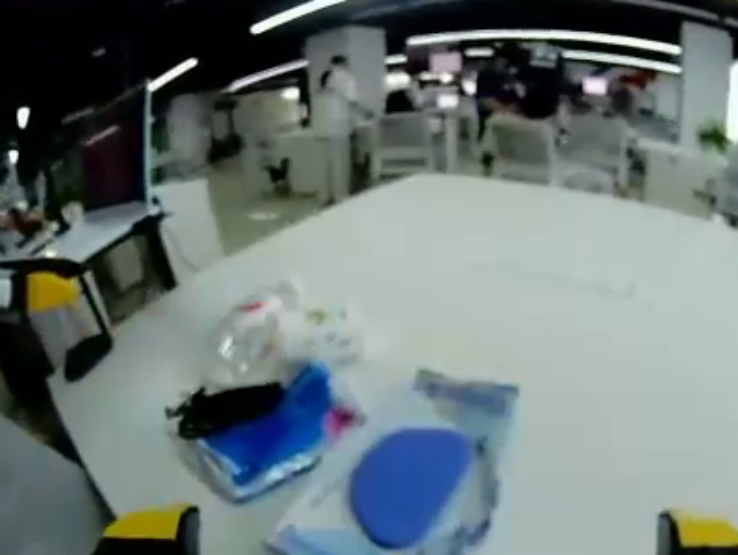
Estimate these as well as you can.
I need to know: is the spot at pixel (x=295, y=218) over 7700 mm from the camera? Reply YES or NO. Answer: NO
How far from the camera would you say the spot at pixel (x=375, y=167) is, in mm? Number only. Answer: 3134
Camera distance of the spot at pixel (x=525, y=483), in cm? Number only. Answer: 24.4
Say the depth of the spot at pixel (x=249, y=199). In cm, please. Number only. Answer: 462.6
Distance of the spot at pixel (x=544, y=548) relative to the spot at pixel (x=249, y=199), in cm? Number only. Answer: 484.8
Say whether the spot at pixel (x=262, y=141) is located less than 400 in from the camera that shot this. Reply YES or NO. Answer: YES
